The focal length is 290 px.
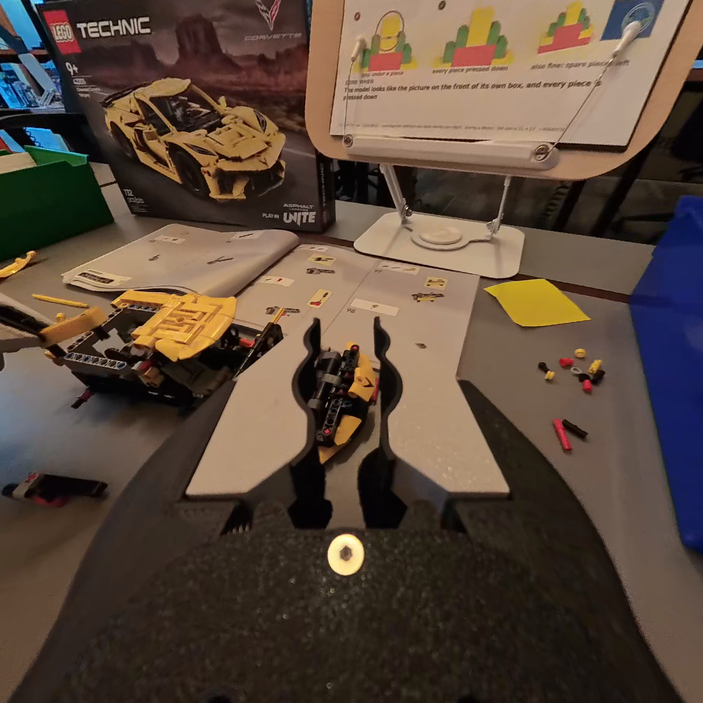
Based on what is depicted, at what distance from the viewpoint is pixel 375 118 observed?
31.7 centimetres

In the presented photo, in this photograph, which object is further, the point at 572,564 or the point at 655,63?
the point at 655,63

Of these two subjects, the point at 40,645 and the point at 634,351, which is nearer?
the point at 40,645

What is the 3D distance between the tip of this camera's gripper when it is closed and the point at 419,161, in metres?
0.258

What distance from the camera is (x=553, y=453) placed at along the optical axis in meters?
0.202

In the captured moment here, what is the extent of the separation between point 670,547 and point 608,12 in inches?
14.69

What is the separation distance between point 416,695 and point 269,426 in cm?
5.6

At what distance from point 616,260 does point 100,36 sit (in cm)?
73.6

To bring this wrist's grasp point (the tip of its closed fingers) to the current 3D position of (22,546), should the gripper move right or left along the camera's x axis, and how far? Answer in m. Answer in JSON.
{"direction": "left", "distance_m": 0.191}

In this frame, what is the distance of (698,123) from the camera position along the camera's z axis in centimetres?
144.1

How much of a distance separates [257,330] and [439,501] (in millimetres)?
268

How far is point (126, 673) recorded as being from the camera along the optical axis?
38mm

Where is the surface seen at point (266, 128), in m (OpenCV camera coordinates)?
(-0.114, -0.301, 0.398)

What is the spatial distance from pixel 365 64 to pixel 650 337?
14.97 inches

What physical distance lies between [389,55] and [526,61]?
0.424ft

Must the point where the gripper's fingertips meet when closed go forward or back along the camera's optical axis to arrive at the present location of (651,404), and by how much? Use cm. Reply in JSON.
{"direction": "forward", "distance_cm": 7.6}

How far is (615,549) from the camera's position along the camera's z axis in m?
0.162

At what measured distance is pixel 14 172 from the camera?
1.342 feet

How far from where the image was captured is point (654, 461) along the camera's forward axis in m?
0.196

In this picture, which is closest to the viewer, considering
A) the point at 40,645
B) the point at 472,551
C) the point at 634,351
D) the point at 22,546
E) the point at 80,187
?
the point at 472,551

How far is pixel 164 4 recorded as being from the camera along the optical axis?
34.6 centimetres

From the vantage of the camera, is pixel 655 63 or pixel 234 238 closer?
pixel 655 63

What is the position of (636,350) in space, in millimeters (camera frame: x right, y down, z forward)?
(261, -1, 270)

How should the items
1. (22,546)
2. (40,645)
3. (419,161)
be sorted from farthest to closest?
(419,161), (22,546), (40,645)

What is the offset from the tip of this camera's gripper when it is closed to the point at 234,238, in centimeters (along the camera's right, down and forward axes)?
(-17.5, -15.5, 29.3)

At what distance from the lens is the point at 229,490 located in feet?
0.208

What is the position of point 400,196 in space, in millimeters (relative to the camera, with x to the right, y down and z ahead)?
(73, -231, 441)
